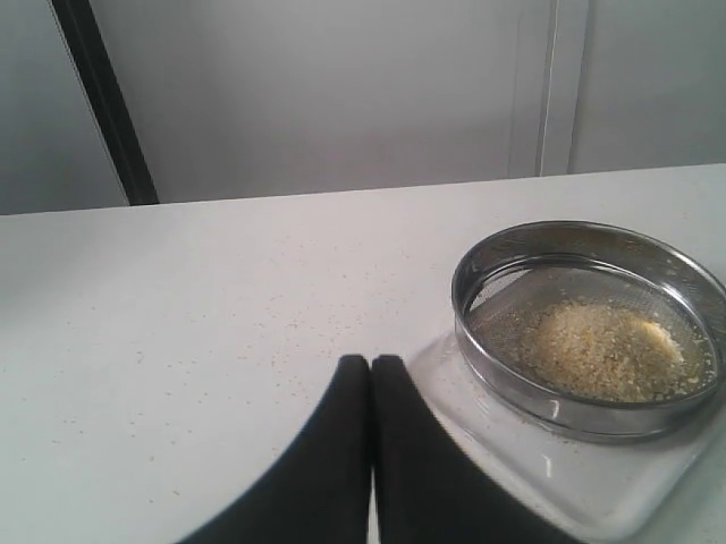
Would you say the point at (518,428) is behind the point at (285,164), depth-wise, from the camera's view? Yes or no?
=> No.
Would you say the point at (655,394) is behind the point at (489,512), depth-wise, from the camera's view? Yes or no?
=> Yes.
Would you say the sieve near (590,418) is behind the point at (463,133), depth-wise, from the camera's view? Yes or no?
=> No.
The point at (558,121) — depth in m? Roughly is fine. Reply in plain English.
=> I'd estimate 1.06 meters.
